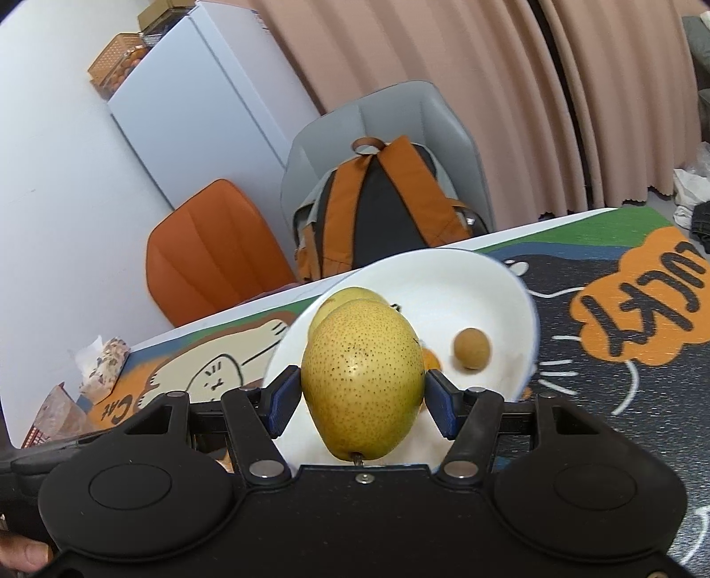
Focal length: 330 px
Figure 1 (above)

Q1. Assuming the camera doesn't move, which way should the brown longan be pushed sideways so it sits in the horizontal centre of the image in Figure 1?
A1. Left

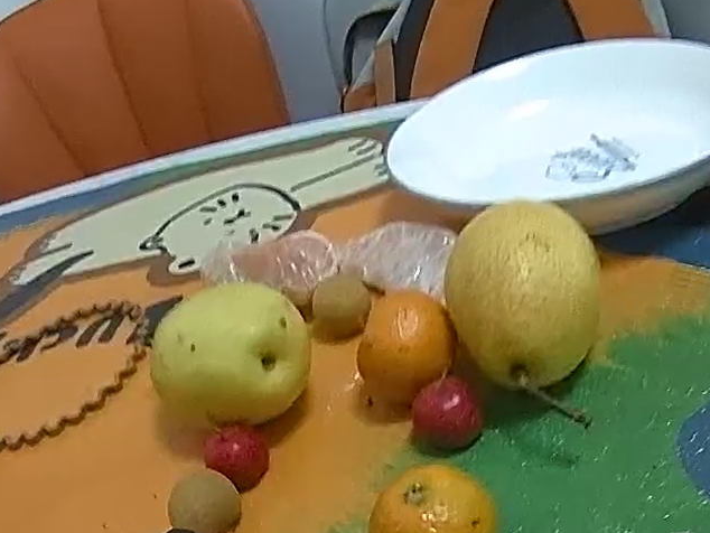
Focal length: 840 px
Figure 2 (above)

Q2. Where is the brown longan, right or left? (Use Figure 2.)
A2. Left

